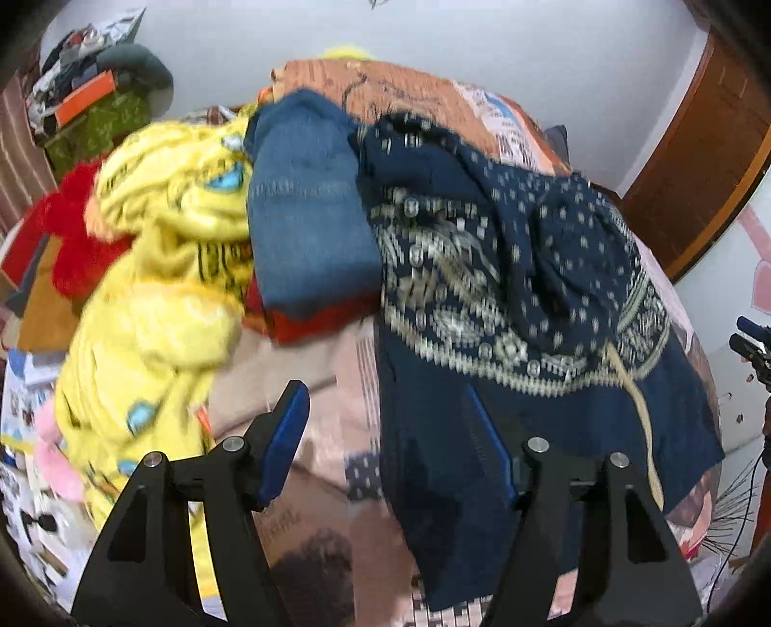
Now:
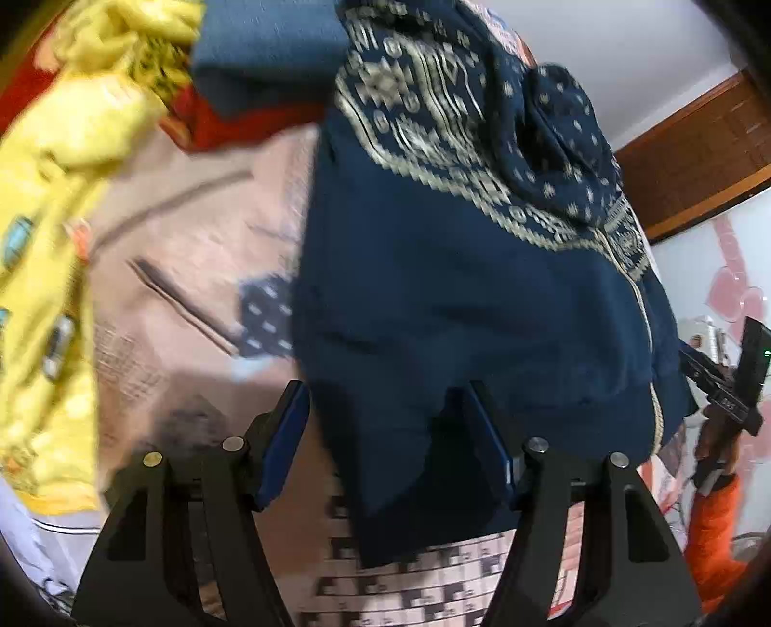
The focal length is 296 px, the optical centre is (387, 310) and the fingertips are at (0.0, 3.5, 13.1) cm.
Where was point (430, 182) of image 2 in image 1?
[463, 367]
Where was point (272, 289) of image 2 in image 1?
[366, 461]
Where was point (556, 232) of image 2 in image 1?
[566, 373]
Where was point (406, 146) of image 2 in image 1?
[443, 335]
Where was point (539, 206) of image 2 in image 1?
[552, 352]
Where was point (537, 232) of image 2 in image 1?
[549, 380]
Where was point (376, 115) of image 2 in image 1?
[416, 316]
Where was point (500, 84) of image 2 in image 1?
[509, 249]
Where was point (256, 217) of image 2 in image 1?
[347, 414]
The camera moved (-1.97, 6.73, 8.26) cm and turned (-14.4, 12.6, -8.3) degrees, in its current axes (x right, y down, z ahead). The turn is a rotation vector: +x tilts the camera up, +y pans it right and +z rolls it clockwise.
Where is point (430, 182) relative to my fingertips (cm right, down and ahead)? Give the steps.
Match in image 1: (463, 367)
Lens distortion: too large to triangulate
Estimated depth: about 16.4 cm
Right of the camera: about 2.6 cm
Down from the camera: about -7.6 cm
From the fingertips = (right, down, depth) - fingertips = (2.6, -7.6, 16.4) - (0.0, 3.5, 13.1) = (2.6, -11.1, 3.3) cm
Would closing now pinch that exact spot? no
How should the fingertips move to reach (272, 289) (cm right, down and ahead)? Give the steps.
Match in image 1: (366, 461)
Lens distortion: too large to triangulate
Estimated depth: about 14.3 cm
Right of the camera: about -5.8 cm
Down from the camera: about -1.1 cm
From the fingertips = (right, down, depth) - fingertips = (-5.8, -1.1, 14.3) - (0.0, 3.5, 13.1) = (-5.8, -4.6, 1.2) cm
Would closing now pinch that exact spot? no
